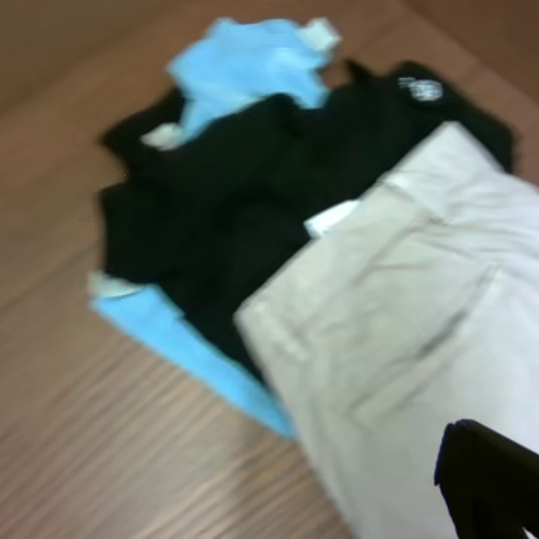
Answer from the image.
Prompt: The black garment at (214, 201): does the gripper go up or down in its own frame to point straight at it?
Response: down

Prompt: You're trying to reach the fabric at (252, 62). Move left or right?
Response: right

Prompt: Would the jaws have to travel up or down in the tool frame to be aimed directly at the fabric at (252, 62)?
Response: up

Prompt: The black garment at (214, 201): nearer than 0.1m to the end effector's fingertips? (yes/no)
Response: no

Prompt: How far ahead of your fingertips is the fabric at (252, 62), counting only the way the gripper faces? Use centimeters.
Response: approx. 41.2cm

